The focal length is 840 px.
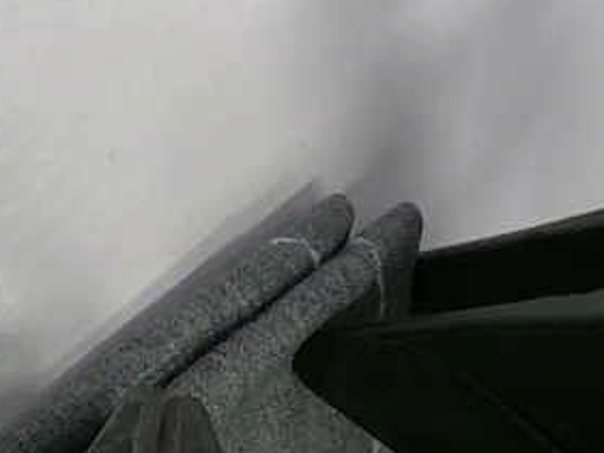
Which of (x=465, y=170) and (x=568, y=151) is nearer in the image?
(x=465, y=170)

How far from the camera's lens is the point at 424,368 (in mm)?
175

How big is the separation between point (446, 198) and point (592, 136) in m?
0.107

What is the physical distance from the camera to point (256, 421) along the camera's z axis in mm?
189

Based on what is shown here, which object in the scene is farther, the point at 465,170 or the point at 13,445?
the point at 465,170

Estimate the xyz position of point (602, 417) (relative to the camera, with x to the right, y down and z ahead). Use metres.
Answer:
(0.055, 0.036, 0.160)

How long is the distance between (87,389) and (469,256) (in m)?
0.107

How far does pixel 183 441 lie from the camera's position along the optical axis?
10.9 cm

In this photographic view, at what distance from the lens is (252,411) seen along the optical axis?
187 mm

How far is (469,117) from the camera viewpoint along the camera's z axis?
0.270 metres

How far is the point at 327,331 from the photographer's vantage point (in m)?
0.187

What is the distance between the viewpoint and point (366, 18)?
0.224 metres

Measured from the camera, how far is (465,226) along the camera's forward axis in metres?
0.275

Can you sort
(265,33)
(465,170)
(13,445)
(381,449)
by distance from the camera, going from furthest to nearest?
(465,170) → (381,449) → (265,33) → (13,445)

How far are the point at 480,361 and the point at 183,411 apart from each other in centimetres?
6.9

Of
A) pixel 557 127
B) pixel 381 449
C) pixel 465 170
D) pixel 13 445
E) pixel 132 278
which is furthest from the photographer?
pixel 557 127

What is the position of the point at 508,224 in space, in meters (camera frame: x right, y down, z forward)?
(0.069, 0.000, 0.297)

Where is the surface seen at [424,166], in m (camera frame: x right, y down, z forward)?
(0.035, -0.017, 0.252)

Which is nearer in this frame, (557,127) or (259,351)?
(259,351)

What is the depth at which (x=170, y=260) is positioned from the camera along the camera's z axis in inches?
7.04

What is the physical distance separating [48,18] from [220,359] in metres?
0.075

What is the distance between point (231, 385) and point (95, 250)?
4.1 cm
